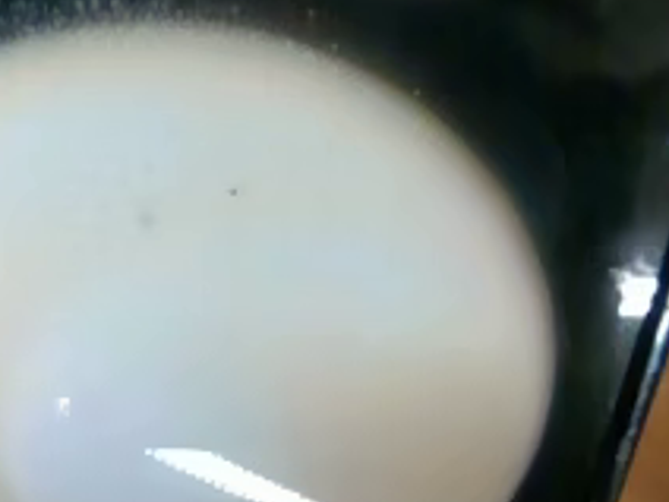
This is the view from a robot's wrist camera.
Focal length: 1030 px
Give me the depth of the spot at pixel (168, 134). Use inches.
The camera is 2.7 in from the spot at pixel (168, 134).
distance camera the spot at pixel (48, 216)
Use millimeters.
It's 70 mm away.
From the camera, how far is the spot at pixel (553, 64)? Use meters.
0.071 m, roughly.
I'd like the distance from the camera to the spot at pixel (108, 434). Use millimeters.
It's roughly 77 mm from the lens.
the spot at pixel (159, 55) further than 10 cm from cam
no
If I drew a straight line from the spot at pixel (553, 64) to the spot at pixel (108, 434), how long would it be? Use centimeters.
It's about 4.1 cm.
